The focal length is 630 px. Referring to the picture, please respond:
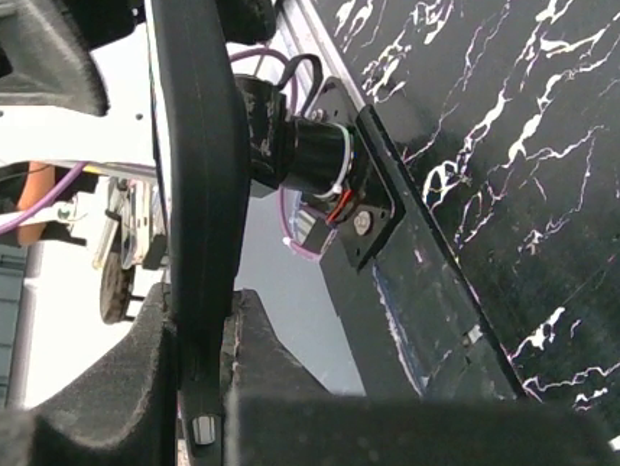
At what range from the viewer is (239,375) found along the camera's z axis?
0.294ft

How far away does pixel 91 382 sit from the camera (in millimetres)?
84

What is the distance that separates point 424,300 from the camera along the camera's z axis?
1.411 feet

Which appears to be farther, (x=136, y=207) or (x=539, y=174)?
(x=136, y=207)

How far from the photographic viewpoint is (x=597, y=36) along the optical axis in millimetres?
337

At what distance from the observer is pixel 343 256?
531 millimetres

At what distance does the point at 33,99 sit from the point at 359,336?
1.201 ft

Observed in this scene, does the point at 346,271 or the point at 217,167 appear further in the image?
the point at 346,271

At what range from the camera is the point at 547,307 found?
33.6cm

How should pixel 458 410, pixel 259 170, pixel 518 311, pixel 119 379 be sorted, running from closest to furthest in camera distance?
1. pixel 458 410
2. pixel 119 379
3. pixel 518 311
4. pixel 259 170

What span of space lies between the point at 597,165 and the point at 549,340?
0.09 m

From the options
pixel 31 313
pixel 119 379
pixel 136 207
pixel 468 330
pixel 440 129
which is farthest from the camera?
pixel 31 313

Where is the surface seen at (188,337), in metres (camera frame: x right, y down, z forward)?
(-0.021, 0.018, 0.106)

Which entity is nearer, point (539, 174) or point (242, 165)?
point (242, 165)

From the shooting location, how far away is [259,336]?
10.7 cm

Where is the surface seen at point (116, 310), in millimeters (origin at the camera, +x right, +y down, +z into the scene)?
(-660, 263, 2075)

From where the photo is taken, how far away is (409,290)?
1.467ft

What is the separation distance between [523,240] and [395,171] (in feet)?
0.50

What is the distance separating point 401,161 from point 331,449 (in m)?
0.47

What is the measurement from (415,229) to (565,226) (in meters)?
0.13

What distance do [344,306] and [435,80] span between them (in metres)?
0.19

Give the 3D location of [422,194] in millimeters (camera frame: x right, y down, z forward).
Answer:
(77, -27, 447)

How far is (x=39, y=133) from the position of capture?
1.578 ft
